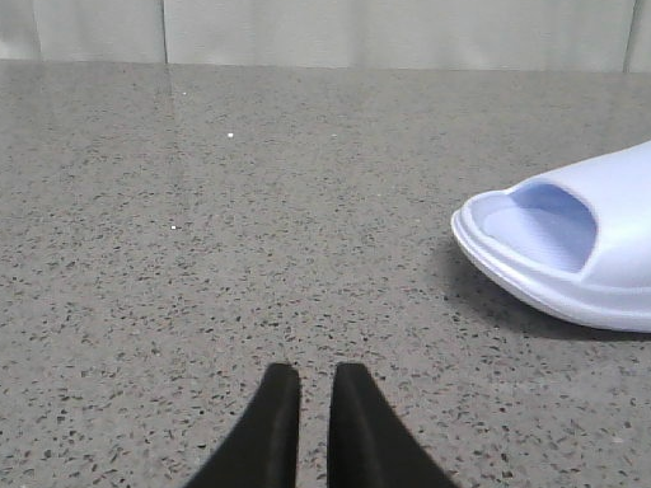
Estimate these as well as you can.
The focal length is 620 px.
Question: Are the camera and the surface at (x=407, y=278) separated by more than 130 mm?
Answer: yes

Question: Does the surface at (x=425, y=178) appear closer to the camera than the surface at (x=472, y=247) in this picture?
Answer: no

Question: Does the surface at (x=499, y=198) fall at a range of less than 200 mm from the camera?
Answer: no

Question: Q: distance between the surface at (x=650, y=281) and the surface at (x=60, y=221)? Answer in mm.
Answer: Close to 271 mm.

Question: How distant is the surface at (x=425, y=178) from the surface at (x=472, y=247)? Answer in mm.
Answer: Just about 137 mm.

Question: From where the camera is, is the surface at (x=60, y=221) the more distant one compared to the surface at (x=121, y=149)?
Answer: no

Question: 100 mm: is the surface at (x=650, y=281) farther than that from the camera?
Answer: yes

Question: Could you tell me how far apart the surface at (x=407, y=278) and the surface at (x=499, y=198) really are? Answer in mm.
Answer: The distance is about 61 mm.

